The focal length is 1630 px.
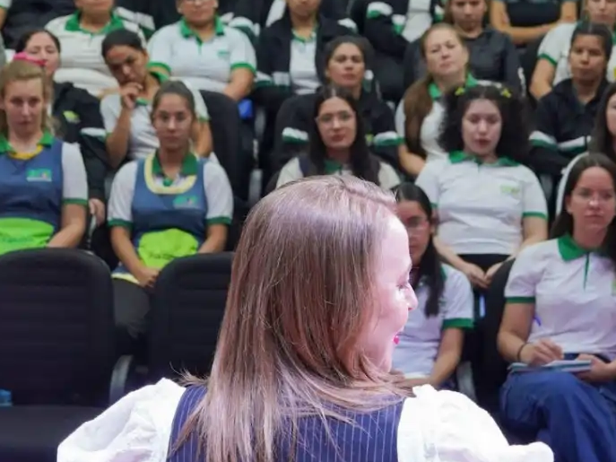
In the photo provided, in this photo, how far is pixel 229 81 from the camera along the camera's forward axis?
5674 mm

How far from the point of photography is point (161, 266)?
471 cm

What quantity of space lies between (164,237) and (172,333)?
25.5 inches

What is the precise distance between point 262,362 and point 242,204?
12.2ft

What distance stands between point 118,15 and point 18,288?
2.00m

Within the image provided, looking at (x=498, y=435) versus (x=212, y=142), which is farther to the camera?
(x=212, y=142)

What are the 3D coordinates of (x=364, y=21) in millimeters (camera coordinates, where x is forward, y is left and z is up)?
(6098, -211, 780)

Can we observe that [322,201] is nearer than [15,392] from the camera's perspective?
Yes

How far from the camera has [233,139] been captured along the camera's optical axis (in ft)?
17.0

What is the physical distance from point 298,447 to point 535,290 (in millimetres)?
2947

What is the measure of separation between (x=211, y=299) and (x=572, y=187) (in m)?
1.01

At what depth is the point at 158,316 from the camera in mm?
4213

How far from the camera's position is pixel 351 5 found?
6.21 meters

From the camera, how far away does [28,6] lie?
248 inches

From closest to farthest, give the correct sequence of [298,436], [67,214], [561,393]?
[298,436]
[561,393]
[67,214]

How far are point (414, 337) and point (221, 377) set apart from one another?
2849mm

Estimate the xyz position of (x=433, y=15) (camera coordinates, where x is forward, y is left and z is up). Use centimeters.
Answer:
(617, -48, 81)

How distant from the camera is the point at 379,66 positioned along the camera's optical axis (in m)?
5.87

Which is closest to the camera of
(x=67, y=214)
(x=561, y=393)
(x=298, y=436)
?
(x=298, y=436)

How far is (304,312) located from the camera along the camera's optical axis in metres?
1.51

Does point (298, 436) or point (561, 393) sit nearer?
point (298, 436)

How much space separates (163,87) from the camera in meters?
4.84

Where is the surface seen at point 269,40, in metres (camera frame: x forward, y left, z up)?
(5.79, 0.14, 0.67)
